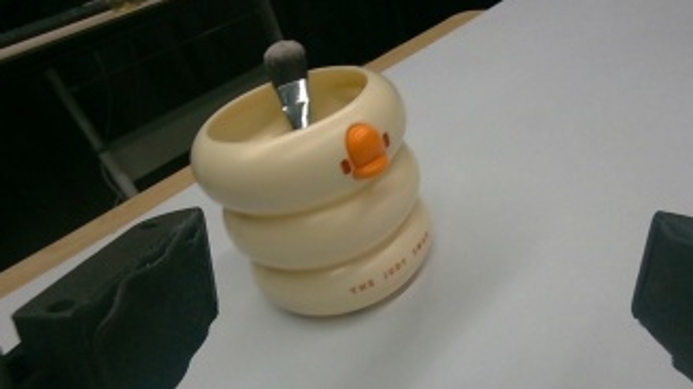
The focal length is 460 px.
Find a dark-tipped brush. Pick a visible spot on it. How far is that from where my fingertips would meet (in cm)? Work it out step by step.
Where the fingertips would meet: at (432, 257), depth ~ 11.2 cm
Dark-tipped brush: at (288, 79), depth ~ 23.7 cm
Forward = object depth - fingertip depth = 23.7 - 11.2 = 12.5 cm
Right of the fingertips ~ -6.3 cm
Down from the fingertips ~ -8.9 cm
Straight-line distance = sqrt(forward**2 + right**2 + down**2) = sqrt(12.5**2 + (-6.3)**2 + (-8.9)**2) = 16.6 cm
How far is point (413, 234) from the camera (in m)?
0.234
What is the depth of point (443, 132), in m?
0.375
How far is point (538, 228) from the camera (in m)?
0.255
